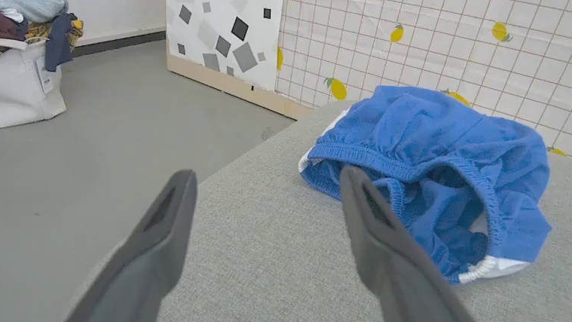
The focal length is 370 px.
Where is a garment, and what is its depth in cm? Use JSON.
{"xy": [454, 165], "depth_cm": 25.9}
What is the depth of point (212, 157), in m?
1.080
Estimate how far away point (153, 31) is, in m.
1.911
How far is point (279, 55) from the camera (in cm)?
121.1
